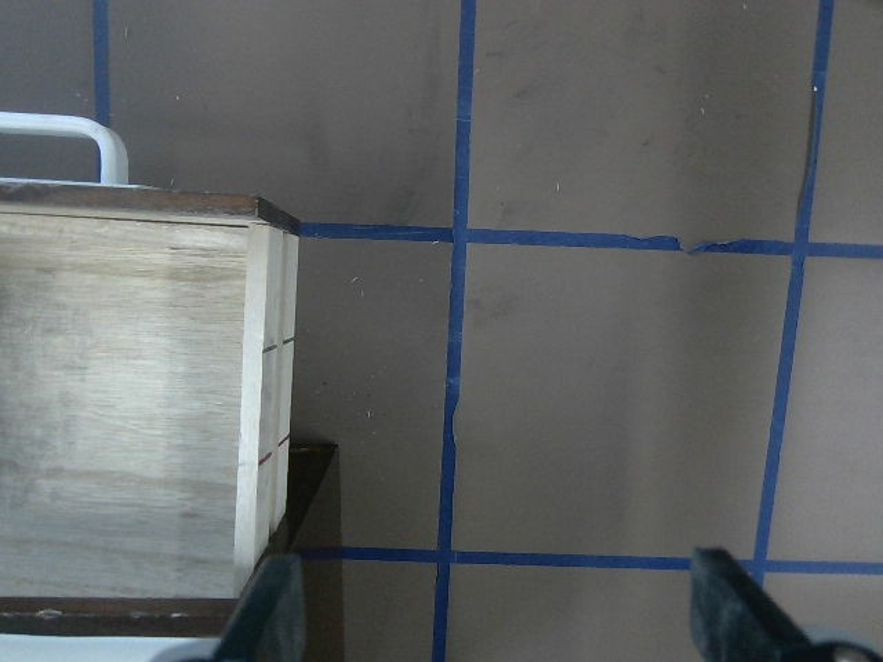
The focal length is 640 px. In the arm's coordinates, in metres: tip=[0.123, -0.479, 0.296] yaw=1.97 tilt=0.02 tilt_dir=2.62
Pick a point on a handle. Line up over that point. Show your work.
Handle: at (14, 123)
Spot straight below the gripper: (459, 374)
Gap right in the image ≈ -0.204 m
Gap up in the image ≈ 0.146 m
Image right, in the arm's axes = (cos(yaw), sin(yaw)) = (cos(1.97), sin(1.97)) = (-0.389, 0.921)
Image up, in the arm's axes = (-sin(yaw), cos(yaw)) = (-0.921, -0.389)
Move = gap right × image right + gap up × image up = -0.204 × (-0.389, 0.921) + 0.146 × (-0.921, -0.389) = (-0.055, -0.245) m
Target = tip + move = (0.123, -0.479) + (-0.055, -0.245) = (0.068, -0.724) m
Distance to move = √((-0.055)² + (-0.245)²) = 0.251 m
Lined up before the move (within 0.02 m)? 0.251 ≥ 0.02, so no
